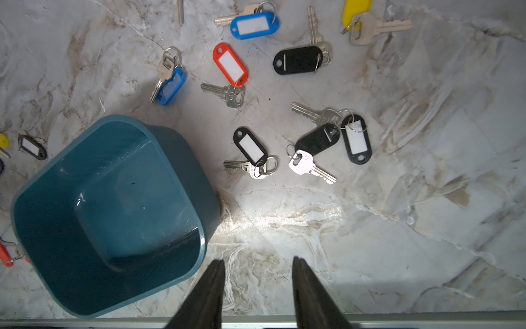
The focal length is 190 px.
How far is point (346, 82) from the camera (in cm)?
18.2
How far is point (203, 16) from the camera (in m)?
0.198
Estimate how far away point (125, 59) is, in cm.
22.6
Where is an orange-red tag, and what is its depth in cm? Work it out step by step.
Location: (227, 61)
Opposite edges: (216, 45), (243, 84)
Span in pixels = sqrt((243 - 216)^2 + (84 - 45)^2) = 47 px
True span: about 4.9 cm
Distance from the camera = focal length * true span / span in pixels = 190 * 4.9 / 47 = 19.8 cm
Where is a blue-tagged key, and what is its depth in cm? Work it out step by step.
Location: (260, 24)
Opposite edges: (230, 30), (279, 20)
Span in pixels = sqrt((279 - 230)^2 + (30 - 20)^2) = 50 px
True span: about 4.9 cm
Distance from the camera = focal length * true span / span in pixels = 190 * 4.9 / 50 = 18.6 cm
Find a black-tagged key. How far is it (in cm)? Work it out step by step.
Location: (324, 136)
Opposite edges: (312, 131), (323, 150)
Span in pixels = sqrt((323 - 312)^2 + (150 - 131)^2) = 22 px
True span: about 2.2 cm
Distance from the camera = focal length * true span / span in pixels = 190 * 2.2 / 22 = 19.0 cm
